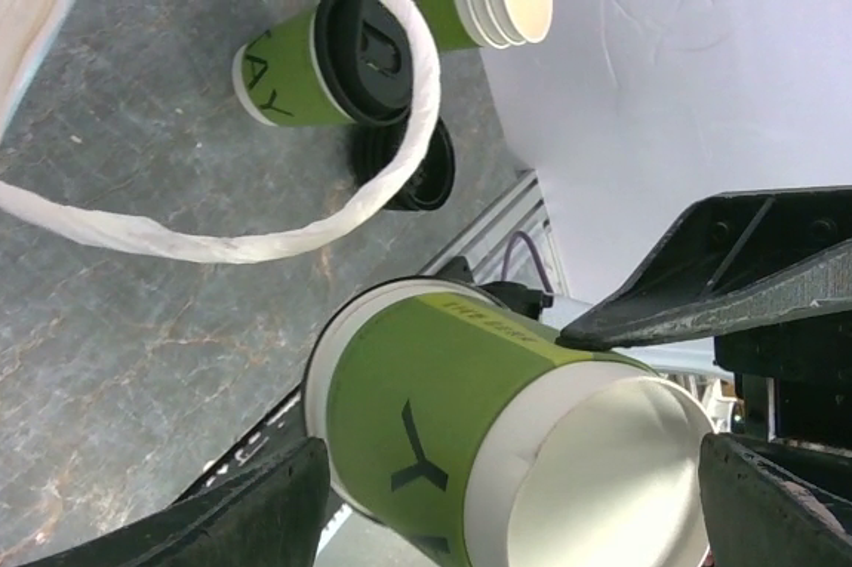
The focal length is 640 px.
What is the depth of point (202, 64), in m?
0.44
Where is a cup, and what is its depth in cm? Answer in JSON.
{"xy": [514, 443], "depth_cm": 12.6}
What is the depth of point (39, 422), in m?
0.37
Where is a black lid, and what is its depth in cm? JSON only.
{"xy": [357, 33], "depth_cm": 40.0}
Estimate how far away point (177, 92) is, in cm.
42.9
